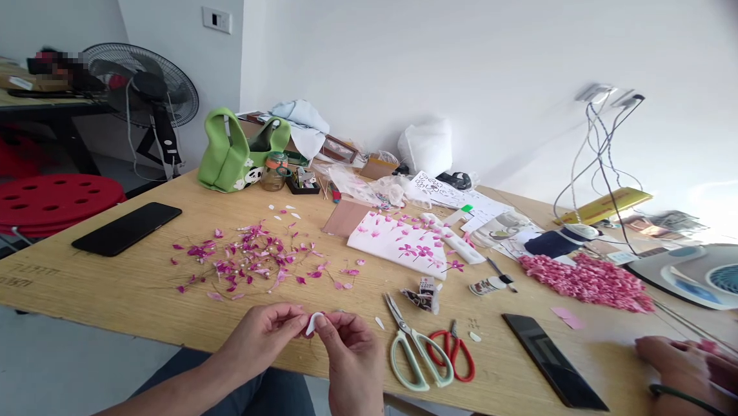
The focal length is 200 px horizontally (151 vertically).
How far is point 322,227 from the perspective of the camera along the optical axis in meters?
0.55

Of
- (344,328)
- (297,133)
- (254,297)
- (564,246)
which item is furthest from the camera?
(564,246)

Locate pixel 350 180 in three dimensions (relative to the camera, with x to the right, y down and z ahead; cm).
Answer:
(-7.2, -14.1, 77.5)

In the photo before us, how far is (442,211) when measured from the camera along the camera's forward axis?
964mm

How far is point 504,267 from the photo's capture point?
76.7 centimetres

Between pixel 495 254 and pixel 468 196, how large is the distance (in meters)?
0.49

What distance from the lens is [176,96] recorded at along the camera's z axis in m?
0.72

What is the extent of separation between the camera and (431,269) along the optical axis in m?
0.56

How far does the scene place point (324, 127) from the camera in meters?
0.79

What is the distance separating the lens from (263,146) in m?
0.56

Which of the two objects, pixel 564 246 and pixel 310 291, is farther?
pixel 564 246

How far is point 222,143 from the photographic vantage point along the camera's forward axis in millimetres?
409

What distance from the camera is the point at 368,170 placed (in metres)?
0.95

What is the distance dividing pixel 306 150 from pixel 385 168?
15.45 inches

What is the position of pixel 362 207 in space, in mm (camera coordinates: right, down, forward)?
(-19, -2, 485)

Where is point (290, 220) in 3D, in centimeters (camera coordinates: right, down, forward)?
(-21.6, 4.6, 52.6)

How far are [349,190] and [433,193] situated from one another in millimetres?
506

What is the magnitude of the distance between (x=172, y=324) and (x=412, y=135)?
4.133ft

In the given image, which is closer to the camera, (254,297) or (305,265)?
(254,297)

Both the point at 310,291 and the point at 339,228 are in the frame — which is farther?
the point at 339,228

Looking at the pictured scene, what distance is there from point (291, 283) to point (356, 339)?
18.4 cm

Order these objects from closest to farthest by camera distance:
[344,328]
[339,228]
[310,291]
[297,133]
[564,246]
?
[344,328] → [310,291] → [339,228] → [297,133] → [564,246]

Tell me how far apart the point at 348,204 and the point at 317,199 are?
0.23m
